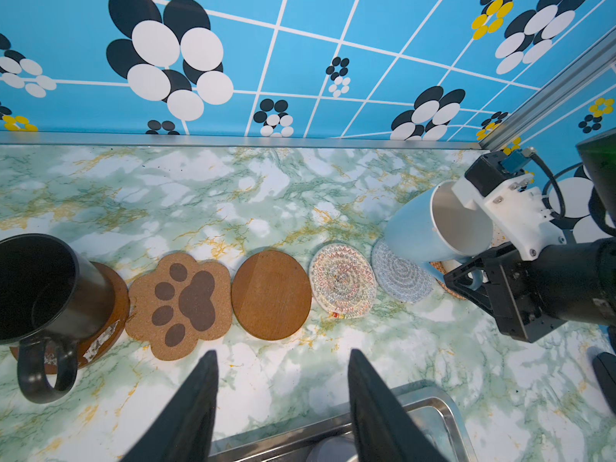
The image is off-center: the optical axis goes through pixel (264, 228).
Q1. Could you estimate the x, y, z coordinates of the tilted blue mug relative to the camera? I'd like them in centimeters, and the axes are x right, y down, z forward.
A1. (16.0, 1.7, 31.0)

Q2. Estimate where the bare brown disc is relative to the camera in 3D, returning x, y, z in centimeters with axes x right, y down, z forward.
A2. (-0.8, 9.7, 34.8)

